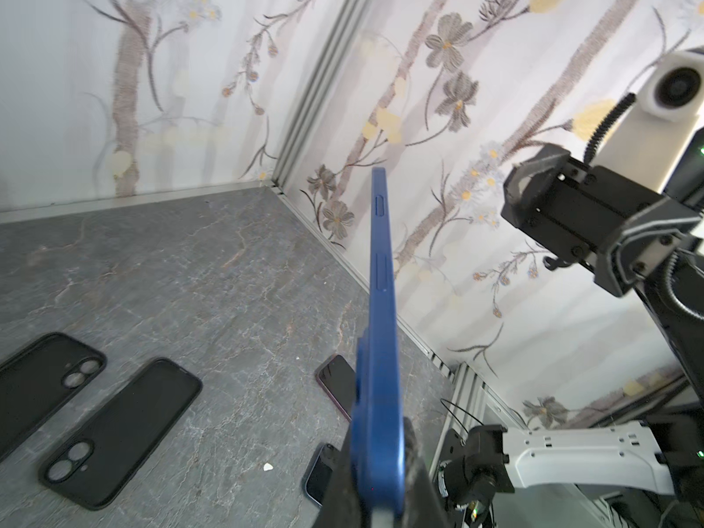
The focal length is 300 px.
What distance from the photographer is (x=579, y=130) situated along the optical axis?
0.520 m

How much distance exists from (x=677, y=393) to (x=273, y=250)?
90.4cm

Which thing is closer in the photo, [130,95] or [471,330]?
[130,95]

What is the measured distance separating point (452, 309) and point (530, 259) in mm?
227

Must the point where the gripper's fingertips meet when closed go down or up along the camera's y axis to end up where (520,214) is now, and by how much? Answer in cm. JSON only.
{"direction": "up", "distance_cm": 8.6}

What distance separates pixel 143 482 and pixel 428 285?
0.634 metres

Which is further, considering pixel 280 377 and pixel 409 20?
pixel 409 20

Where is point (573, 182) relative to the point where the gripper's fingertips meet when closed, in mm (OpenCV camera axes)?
(168, -111, 124)

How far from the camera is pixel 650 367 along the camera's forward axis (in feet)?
1.874

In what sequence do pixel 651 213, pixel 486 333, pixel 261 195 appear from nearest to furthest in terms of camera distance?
1. pixel 651 213
2. pixel 486 333
3. pixel 261 195

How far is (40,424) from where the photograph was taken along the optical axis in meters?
0.347

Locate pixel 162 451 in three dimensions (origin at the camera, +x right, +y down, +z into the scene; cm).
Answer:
(-22.4, 21.0, 38.1)

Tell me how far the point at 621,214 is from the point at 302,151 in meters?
0.789

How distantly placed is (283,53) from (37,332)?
1.997 ft

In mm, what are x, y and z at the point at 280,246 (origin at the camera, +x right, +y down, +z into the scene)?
(-163, -39, 716)

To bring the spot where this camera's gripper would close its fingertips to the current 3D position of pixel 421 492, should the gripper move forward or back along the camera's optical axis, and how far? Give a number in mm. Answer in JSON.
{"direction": "back", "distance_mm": 31}

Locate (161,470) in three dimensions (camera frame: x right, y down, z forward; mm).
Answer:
(-219, 224, 370)

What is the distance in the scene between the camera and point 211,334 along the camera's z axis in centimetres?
50.1

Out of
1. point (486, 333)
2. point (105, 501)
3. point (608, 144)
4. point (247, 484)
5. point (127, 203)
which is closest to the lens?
point (608, 144)

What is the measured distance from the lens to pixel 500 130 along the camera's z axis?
1.931 feet

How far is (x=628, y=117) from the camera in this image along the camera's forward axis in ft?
0.630

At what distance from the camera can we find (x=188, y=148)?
0.648m

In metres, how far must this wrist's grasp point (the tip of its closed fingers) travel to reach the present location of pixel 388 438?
0.041

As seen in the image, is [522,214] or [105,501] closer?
[522,214]

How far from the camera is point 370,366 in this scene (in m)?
0.070

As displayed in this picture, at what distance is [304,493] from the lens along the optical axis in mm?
420
